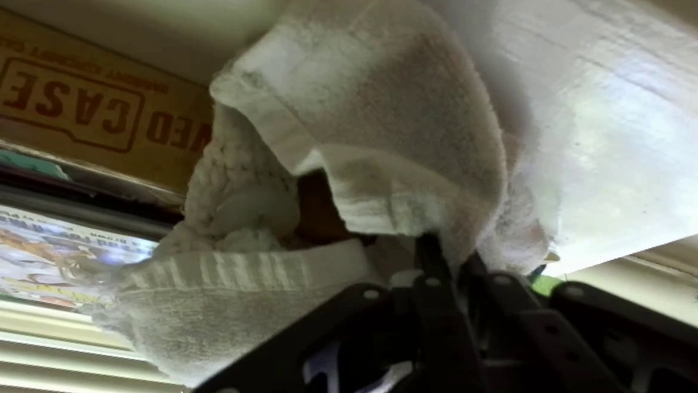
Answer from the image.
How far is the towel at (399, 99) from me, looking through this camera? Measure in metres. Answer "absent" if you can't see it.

0.145

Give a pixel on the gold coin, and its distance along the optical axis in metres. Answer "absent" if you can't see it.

absent

